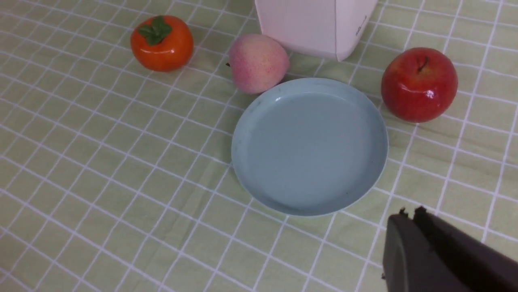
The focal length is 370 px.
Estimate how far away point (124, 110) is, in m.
0.55
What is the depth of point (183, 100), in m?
0.54
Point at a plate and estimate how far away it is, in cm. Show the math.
Location: (310, 150)
Edges: (231, 147), (388, 147)
Apparent size = 388 - 231 = 157 px
Actual size: about 18.8 cm
Depth = focal length * actual size / apparent size = 370 * 18.8 / 157 = 44.3 cm
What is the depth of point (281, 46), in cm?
48.3
